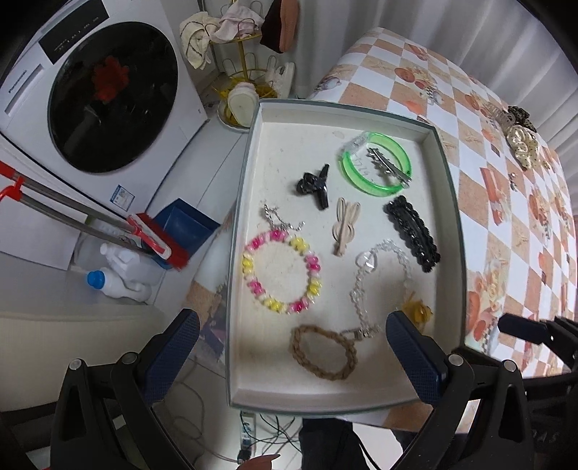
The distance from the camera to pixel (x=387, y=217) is 0.206m.
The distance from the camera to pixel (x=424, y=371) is 0.066m.
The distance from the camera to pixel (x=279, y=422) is 0.637m.
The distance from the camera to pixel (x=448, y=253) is 0.190m.
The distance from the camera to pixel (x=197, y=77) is 0.851m.
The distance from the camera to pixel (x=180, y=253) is 0.655m.
